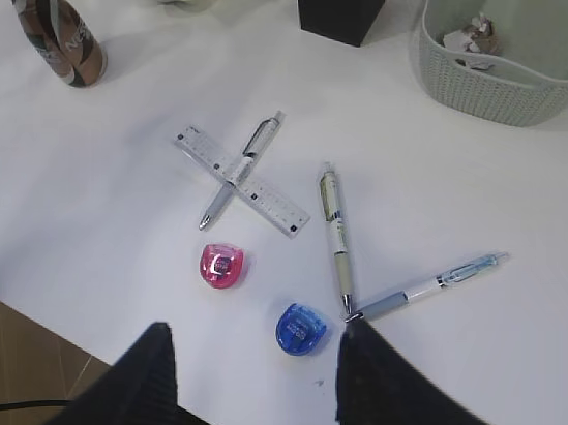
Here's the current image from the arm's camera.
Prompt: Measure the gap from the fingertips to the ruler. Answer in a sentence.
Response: It measures 0.383 meters.

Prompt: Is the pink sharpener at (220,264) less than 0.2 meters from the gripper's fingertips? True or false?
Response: False.

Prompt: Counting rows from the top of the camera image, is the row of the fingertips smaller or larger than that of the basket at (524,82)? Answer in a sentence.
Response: The row number is larger for the fingertips.

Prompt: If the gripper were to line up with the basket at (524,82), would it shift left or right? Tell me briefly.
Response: Right.

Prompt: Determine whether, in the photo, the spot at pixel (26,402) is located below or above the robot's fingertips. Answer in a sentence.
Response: In the photo, the spot at pixel (26,402) is below the robot's fingertips.

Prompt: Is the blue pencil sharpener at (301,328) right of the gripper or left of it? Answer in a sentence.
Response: I'm going with right.

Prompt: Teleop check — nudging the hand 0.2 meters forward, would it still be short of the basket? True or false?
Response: True.

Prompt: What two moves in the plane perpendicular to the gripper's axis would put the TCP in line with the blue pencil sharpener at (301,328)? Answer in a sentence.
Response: Move 0.045 meters right and 0.181 meters down.

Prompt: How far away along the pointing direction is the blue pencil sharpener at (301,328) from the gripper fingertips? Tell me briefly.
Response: Still 0.255 meters.

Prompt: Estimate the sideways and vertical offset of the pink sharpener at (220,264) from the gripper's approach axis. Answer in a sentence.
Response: The gripper should go 0.025 meters left and 0.148 meters down.

